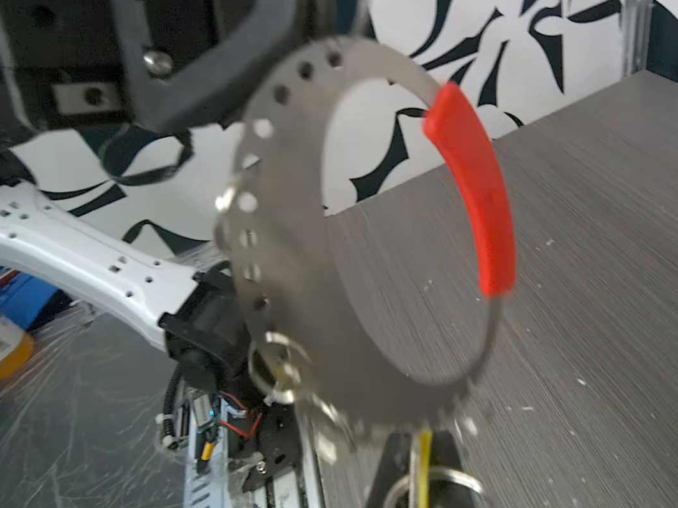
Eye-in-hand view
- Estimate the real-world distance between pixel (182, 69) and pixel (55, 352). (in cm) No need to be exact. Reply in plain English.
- A string stretched from pixel (182, 69) to pixel (55, 352) would measure 68 centimeters.
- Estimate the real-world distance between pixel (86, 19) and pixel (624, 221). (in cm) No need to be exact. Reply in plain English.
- A string stretched from pixel (86, 19) to pixel (624, 221) would measure 55 centimeters.
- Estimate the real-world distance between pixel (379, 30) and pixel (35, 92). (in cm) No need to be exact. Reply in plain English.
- A string stretched from pixel (379, 30) to pixel (35, 92) would measure 57 centimeters.
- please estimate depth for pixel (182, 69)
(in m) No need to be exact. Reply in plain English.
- Measured from the camera, pixel (182, 69) is 0.14 meters away.
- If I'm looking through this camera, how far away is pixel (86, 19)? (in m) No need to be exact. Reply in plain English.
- The distance between the lens and pixel (86, 19) is 0.14 meters.
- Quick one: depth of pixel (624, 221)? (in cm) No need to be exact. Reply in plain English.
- Pixel (624, 221) has a depth from the camera of 48 centimeters.
